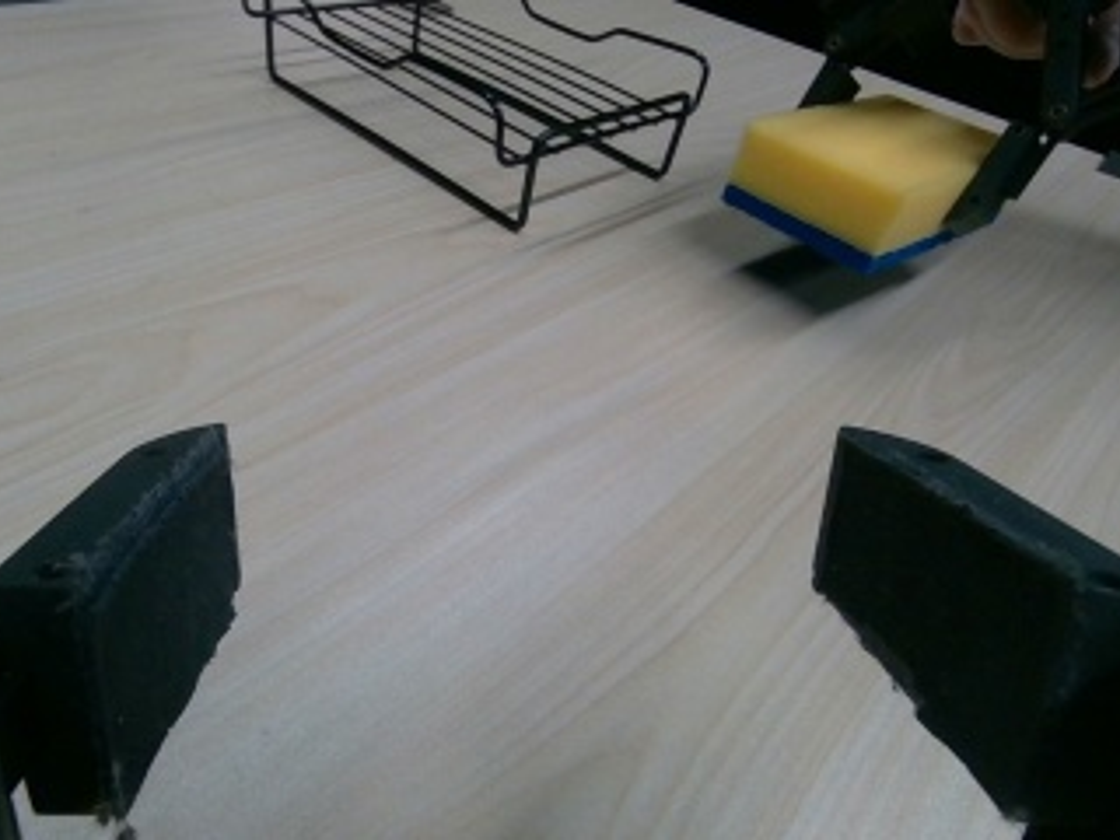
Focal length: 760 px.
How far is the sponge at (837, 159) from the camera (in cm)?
27.2
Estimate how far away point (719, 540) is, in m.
0.22
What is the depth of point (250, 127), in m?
0.37
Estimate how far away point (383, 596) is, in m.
0.19
